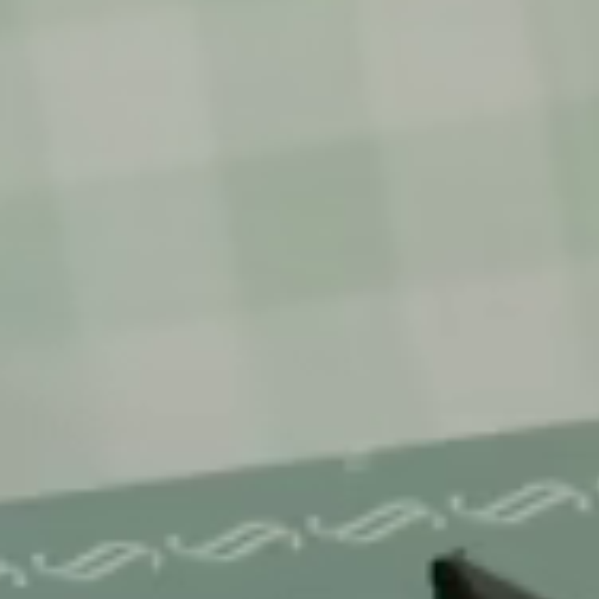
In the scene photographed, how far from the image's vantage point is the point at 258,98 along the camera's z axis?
0.36 metres

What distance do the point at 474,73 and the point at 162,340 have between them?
0.10 meters

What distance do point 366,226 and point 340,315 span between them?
0.91 inches

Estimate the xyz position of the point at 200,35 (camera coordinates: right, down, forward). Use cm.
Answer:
(-2.4, -6.5, 36.1)

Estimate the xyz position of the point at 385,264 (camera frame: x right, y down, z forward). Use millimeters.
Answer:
(21, -9, 366)

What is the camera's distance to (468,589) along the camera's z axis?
0.605 ft

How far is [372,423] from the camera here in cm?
36.9

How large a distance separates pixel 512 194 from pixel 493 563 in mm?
92

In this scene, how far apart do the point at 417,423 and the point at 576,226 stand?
0.204 feet

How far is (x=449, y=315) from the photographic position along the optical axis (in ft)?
1.21

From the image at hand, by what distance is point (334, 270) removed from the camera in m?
0.37

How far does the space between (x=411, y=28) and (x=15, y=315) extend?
0.397 ft

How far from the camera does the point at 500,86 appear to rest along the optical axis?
364 millimetres

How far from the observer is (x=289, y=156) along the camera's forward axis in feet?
1.20

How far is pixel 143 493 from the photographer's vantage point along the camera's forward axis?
1.213ft

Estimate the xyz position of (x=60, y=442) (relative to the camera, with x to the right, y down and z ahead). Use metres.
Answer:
(-0.061, 0.037, 0.368)

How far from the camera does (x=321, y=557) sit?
0.37 m

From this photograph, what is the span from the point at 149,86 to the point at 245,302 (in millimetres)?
59
